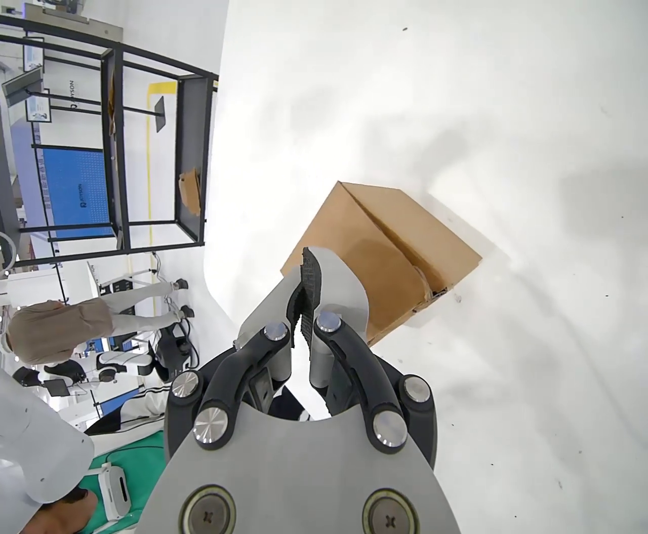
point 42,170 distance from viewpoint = 244.6 cm
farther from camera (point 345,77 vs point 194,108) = Point 194,108
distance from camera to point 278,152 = 28.2 cm
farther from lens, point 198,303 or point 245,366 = Point 198,303
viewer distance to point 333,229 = 15.0 cm
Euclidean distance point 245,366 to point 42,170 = 384.4 cm
